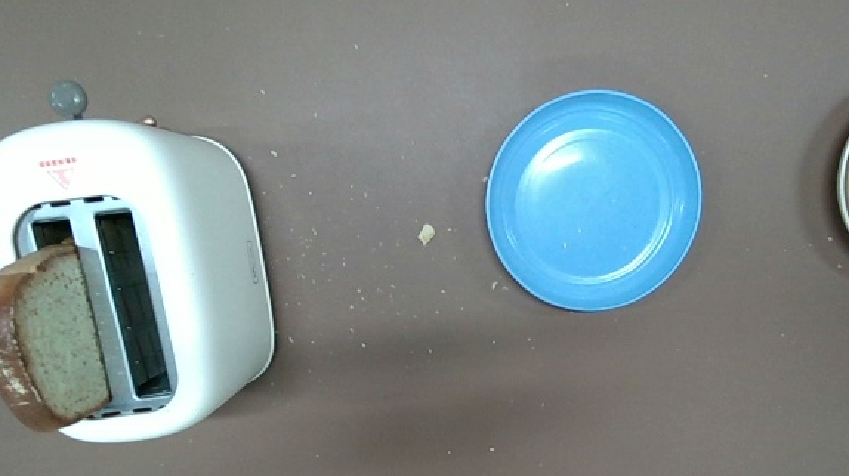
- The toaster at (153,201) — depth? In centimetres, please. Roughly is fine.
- about 37 cm
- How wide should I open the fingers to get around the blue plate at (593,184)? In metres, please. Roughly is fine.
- about 0.20 m
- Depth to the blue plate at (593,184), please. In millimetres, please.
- about 533 mm
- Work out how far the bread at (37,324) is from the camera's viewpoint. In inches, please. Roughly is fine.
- about 13 in
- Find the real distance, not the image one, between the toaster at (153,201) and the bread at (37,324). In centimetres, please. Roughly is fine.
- about 10 cm
